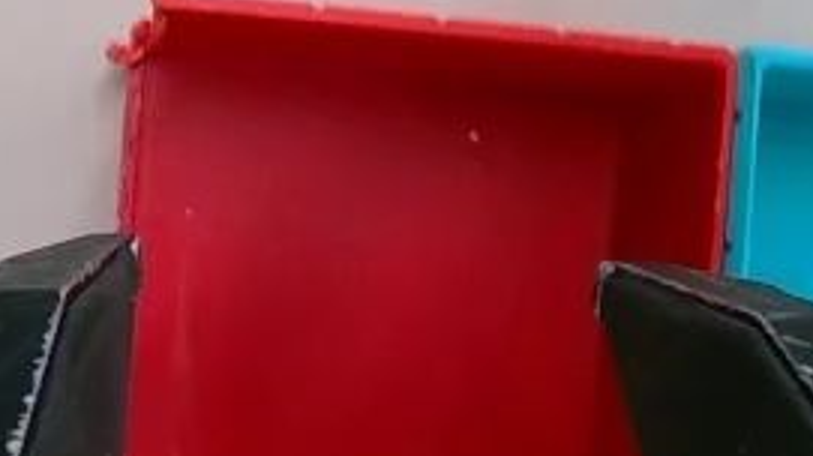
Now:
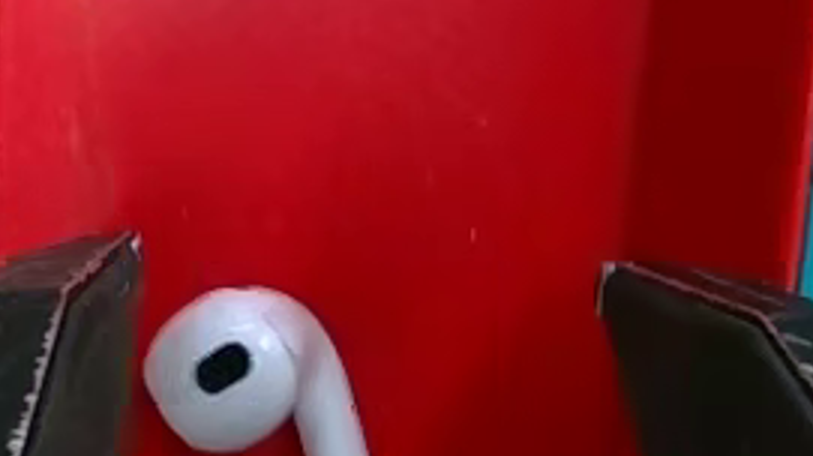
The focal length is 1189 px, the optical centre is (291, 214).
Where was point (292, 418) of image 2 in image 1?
out of view
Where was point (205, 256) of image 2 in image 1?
out of view
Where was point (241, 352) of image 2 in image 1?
out of view
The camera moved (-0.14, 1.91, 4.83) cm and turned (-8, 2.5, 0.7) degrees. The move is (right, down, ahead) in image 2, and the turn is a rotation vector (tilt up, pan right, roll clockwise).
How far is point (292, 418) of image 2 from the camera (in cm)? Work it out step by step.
In image 1: out of view, so can't triangulate
Depth by eye ≈ 12.8 cm
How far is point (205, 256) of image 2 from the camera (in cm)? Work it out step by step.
In image 1: out of view, so can't triangulate
Depth by eye ≈ 12.5 cm
